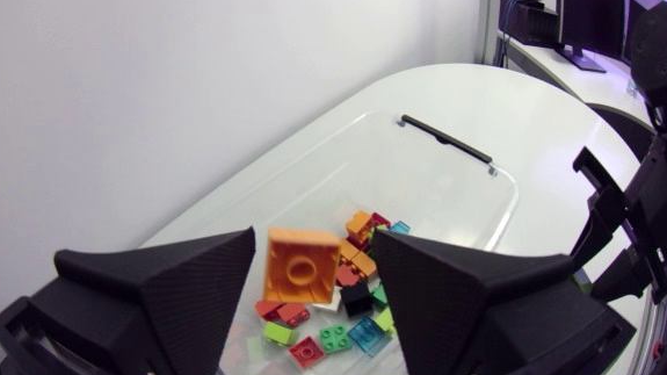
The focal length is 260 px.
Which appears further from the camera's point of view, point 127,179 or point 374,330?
point 127,179

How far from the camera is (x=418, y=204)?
321 mm

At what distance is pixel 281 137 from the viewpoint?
0.562 m

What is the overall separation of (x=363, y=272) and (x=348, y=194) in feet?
0.321

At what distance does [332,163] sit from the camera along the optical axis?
0.897 feet

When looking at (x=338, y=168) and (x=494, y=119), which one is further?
(x=494, y=119)

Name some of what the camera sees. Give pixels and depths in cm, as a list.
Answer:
- black handle (446,138): 23.5 cm
- container (299,175): 25.3 cm
- orange brick (299,265): 10.7 cm

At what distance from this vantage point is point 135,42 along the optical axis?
0.251m

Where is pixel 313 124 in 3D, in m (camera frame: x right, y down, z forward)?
(-0.044, -0.142, 0.583)

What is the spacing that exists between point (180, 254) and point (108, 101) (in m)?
0.375

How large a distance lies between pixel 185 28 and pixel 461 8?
46.36 inches

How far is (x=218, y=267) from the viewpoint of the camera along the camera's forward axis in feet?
0.251

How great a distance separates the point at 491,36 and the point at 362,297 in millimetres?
881

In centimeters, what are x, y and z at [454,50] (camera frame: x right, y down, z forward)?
(57.6, -61.8, 101.2)

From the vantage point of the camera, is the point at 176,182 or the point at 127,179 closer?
the point at 127,179

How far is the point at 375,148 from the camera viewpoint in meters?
0.305

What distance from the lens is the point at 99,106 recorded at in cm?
25.4

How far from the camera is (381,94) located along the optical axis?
2.101 feet
